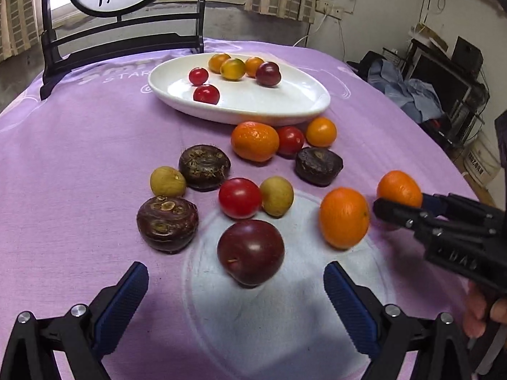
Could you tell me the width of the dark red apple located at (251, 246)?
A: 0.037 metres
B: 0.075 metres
A: 0.037 metres
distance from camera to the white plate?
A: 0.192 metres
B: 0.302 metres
B: 0.302 metres
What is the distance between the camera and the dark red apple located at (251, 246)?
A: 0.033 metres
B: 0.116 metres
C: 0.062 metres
B: 0.116 metres
